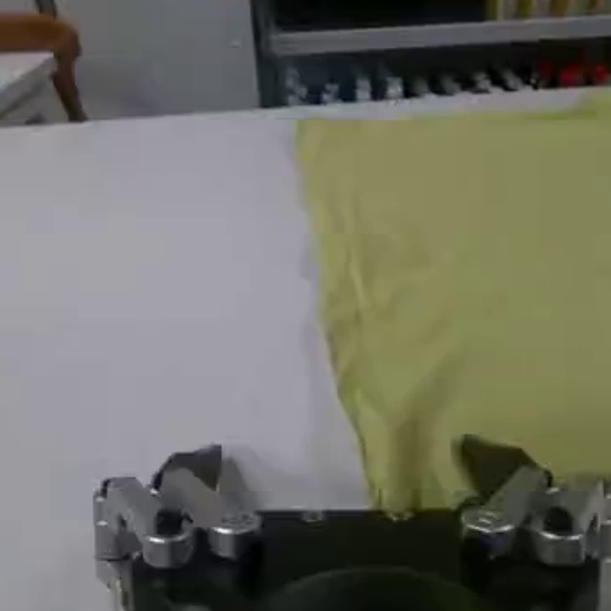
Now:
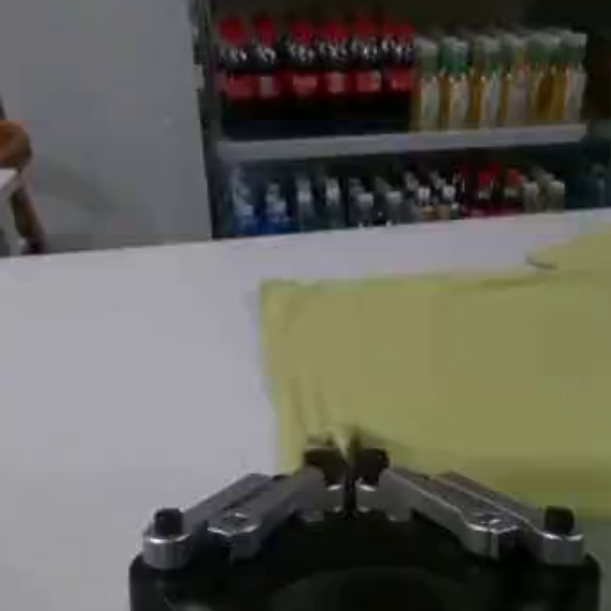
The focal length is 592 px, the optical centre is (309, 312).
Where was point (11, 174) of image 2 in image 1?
[48, 57]
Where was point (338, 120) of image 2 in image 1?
[403, 7]
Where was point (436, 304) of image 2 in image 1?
[498, 172]
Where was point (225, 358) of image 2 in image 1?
[243, 221]
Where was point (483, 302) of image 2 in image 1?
[555, 171]
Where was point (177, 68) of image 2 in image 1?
out of view
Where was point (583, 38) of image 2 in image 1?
out of view
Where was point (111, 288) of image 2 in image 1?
[129, 154]
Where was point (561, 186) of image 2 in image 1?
out of view
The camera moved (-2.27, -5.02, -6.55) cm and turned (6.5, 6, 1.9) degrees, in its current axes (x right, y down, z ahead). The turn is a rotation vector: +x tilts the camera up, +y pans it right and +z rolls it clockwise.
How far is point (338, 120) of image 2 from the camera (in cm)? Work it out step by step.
Same point in image 1: (403, 7)
Lens distortion: small
Corrected for the turn = (403, 7) rotated by (-6.5, -6, -1.9) degrees = (329, 88)
Shift in y = 88 - 120 = -32 px
Pixels from centre = 88 - 312 = -224 px
Depth = (focal length * move down - pixels from centre * move ahead) / shift = (592 * (-5.02) - (-224) * (-6.55)) / (-32) = (-2971.84 - 1467.2) / (-32) = -4439.04 / (-32) = 138.7 cm
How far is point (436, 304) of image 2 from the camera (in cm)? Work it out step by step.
Same point in image 1: (498, 172)
Lens distortion: small
Corrected for the turn = (498, 172) rotated by (-6.5, -6, -1.9) degrees = (425, 239)
Shift in y = 239 - 304 = -65 px
Pixels from centre = 239 - 312 = -73 px
Depth = (focal length * move down - pixels from centre * move ahead) / shift = (592 * (-5.02) - (-73) * (-6.55)) / (-65) = (-2971.84 - 478.15) / (-65) = -3449.99 / (-65) = 53.1 cm
